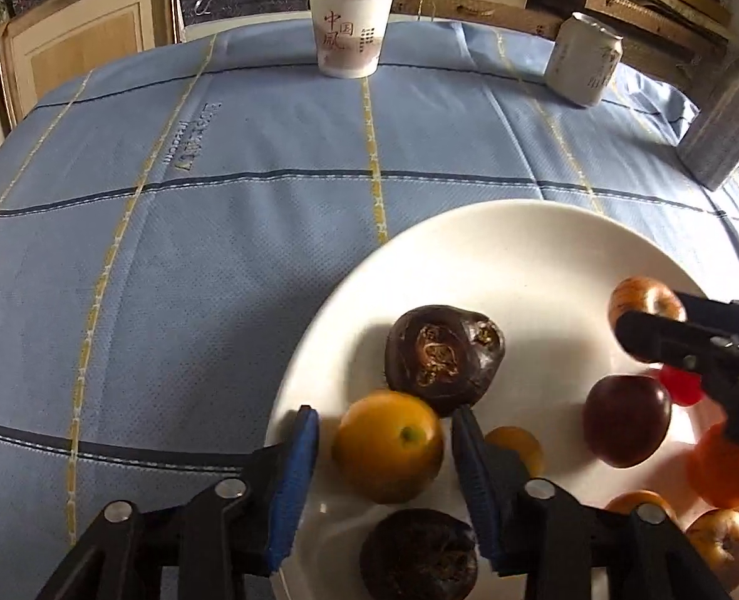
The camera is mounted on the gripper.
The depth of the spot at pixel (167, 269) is 0.18 metres.
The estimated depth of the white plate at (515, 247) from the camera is 0.17 metres.
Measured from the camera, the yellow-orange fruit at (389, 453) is 0.10 metres away.
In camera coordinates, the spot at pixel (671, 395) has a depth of 0.14 metres.
